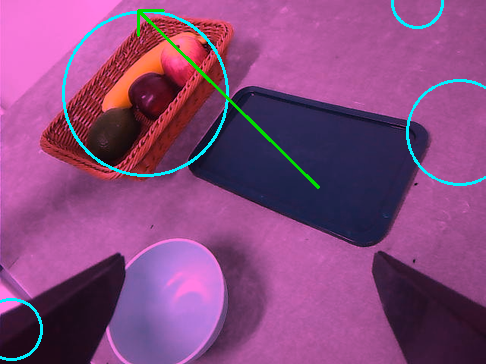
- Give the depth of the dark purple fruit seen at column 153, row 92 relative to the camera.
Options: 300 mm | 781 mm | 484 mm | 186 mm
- 484 mm
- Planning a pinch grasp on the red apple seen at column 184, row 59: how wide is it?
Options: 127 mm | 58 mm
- 58 mm
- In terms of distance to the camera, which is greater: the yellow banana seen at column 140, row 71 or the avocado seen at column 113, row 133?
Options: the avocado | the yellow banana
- the yellow banana
